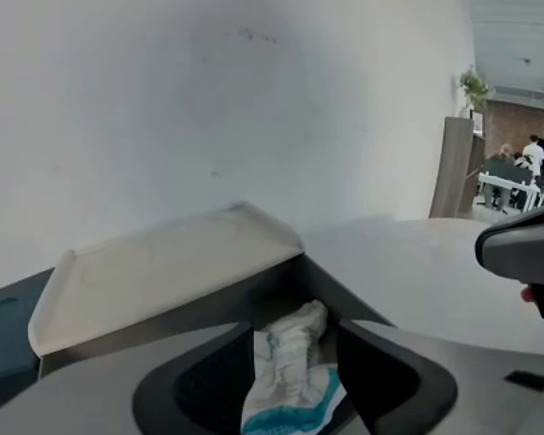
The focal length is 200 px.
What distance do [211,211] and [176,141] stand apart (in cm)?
9.6

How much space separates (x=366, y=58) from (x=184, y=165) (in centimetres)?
39.5

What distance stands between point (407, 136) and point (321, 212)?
384 mm

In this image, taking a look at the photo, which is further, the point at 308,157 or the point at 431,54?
the point at 431,54

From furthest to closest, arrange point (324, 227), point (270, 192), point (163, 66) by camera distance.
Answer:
point (324, 227)
point (270, 192)
point (163, 66)

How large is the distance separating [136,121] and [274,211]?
0.720ft

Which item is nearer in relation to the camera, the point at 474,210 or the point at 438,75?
the point at 438,75

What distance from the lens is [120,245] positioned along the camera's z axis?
0.20m

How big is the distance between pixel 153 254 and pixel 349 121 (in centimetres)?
38.0

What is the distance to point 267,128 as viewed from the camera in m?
0.27

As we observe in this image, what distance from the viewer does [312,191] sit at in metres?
0.35

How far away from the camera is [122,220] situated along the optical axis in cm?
20.6

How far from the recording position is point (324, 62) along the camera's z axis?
282 mm

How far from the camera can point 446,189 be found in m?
0.71

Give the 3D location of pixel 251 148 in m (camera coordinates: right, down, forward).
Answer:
(-0.028, -0.093, 0.268)

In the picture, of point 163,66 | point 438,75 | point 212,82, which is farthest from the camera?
point 438,75

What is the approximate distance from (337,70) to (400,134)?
29.0 cm

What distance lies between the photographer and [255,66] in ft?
0.76

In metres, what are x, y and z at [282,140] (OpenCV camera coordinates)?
(0.015, -0.114, 0.289)

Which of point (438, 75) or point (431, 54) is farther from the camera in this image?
point (438, 75)

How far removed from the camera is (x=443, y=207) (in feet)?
2.43

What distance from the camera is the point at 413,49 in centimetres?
39.6

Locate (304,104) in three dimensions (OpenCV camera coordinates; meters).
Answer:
(0.047, -0.176, 0.289)
